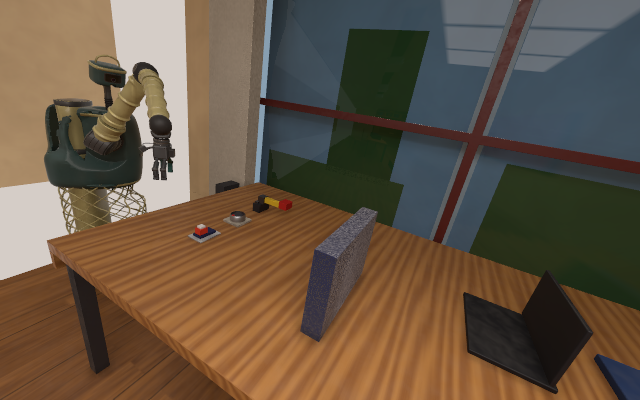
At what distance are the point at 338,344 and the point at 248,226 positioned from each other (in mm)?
817

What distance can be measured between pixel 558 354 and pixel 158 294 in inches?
50.09

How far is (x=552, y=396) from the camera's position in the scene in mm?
727

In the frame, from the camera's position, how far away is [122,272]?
0.91 m

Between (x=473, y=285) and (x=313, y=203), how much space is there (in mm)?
1104

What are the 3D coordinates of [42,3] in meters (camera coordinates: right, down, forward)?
(-3.081, -2.182, 2.751)

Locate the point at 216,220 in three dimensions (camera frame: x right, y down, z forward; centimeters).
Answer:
(-57.9, 11.5, 138.7)

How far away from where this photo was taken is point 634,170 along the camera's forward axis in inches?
43.61

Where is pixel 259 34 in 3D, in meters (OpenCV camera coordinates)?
(-0.407, -1.114, 1.668)

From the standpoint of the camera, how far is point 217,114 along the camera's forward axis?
1.92 m

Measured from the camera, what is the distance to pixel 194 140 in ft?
7.98

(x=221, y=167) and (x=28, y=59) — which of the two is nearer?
(x=221, y=167)

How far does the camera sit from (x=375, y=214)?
100.7 cm

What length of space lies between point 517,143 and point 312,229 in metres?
1.17

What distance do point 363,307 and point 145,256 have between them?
0.90m

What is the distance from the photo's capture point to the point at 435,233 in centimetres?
158.3

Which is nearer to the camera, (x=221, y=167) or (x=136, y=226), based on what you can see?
(x=136, y=226)

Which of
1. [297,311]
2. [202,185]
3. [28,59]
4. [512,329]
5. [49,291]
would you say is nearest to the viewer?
[297,311]

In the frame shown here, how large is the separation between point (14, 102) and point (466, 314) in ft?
15.28

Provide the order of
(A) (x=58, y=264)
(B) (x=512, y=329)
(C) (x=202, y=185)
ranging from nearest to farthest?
1. (B) (x=512, y=329)
2. (A) (x=58, y=264)
3. (C) (x=202, y=185)

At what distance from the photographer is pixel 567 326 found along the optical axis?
0.74 m

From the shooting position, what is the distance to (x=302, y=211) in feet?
5.55

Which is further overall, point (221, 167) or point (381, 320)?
point (221, 167)
